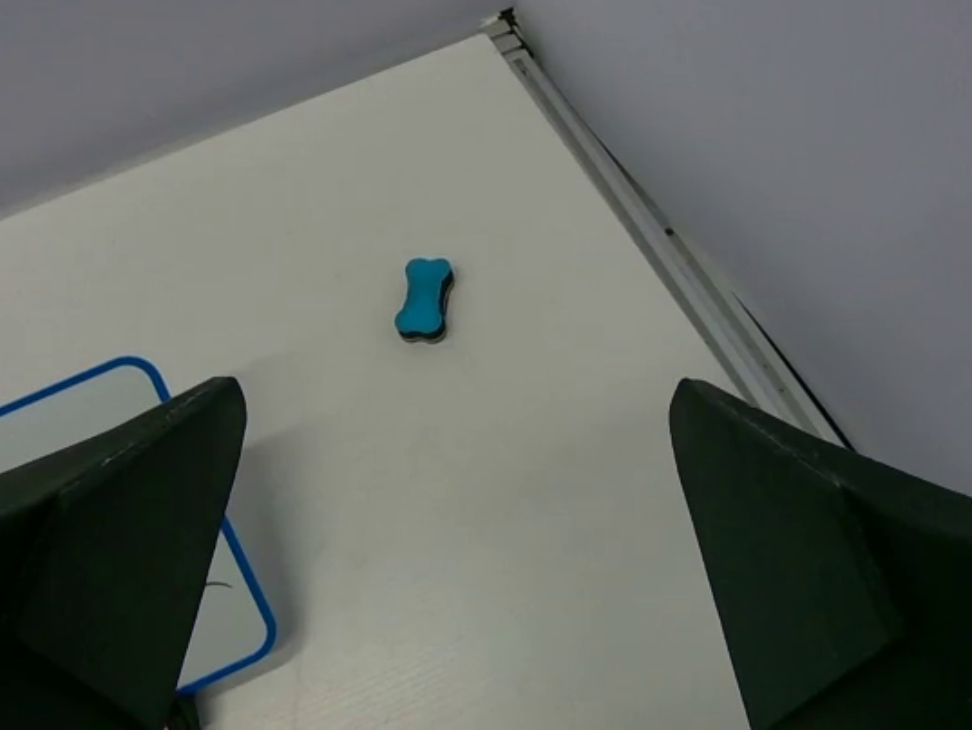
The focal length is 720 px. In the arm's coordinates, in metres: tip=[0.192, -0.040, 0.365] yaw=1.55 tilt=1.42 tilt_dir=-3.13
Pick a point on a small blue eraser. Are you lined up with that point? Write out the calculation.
Small blue eraser: pixel (420, 321)
Where the gripper would land, going straight down: (542, 615)
Offset right in the image ≈ -0.083 m
Offset up in the image ≈ 0.214 m
Image right, in the arm's axes = (cos(yaw), sin(yaw)) = (cos(1.55), sin(1.55)) = (0.021, 1.000)
Image up, in the arm's axes = (-sin(yaw), cos(yaw)) = (-1.000, 0.021)
Move = offset right × image right + offset up × image up = -0.083 × (0.021, 1.000) + 0.214 × (-1.000, 0.021) = (-0.216, -0.079) m
Goal = tip + move = (0.192, -0.040) + (-0.216, -0.079) = (-0.024, -0.119) m
Distance to move = √((-0.216)² + (-0.079)²) = 0.230 m
Lined up (within 0.02 m)? 0.230 ≥ 0.02, so no
